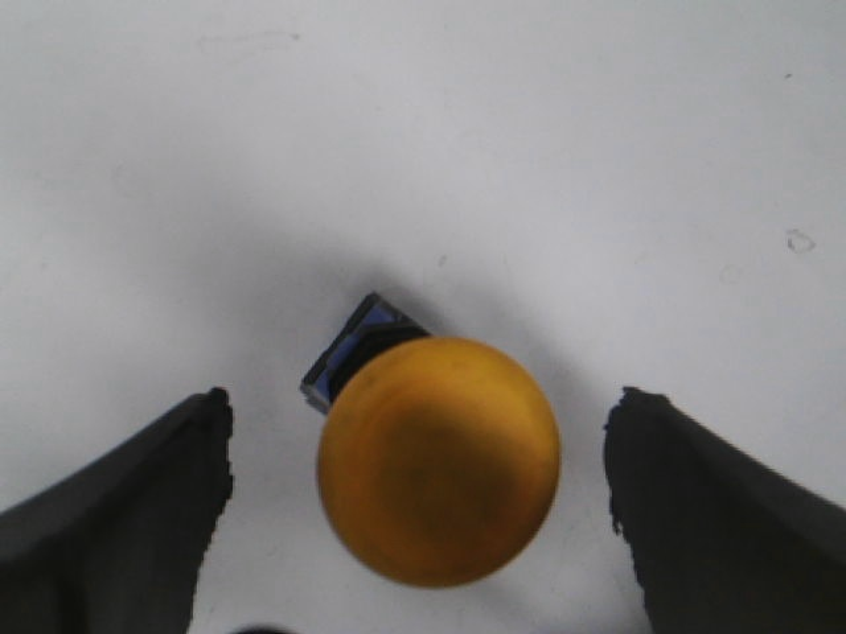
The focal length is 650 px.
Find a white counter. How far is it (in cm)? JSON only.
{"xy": [529, 159], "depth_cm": 17.9}
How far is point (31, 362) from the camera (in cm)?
16.2
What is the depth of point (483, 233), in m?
0.18
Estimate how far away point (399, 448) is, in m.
0.10
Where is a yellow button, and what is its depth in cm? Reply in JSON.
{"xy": [439, 458], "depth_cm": 10.0}
